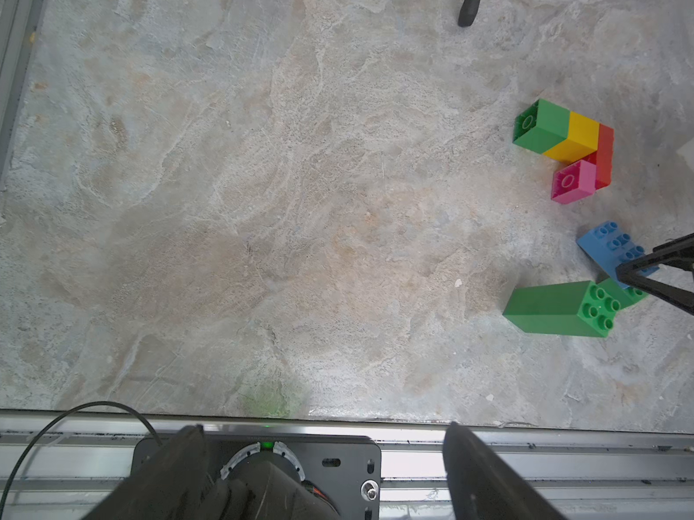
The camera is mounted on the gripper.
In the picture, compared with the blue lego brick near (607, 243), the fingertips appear lower.
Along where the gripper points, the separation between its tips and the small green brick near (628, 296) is 7.7 inches.
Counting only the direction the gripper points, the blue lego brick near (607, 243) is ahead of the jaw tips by 9.0 inches.
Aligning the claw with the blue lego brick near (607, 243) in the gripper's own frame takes 11.9 inches to the right and 1.1 inches down.
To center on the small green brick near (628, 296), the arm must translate right.
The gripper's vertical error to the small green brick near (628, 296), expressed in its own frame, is 2.7 inches down.
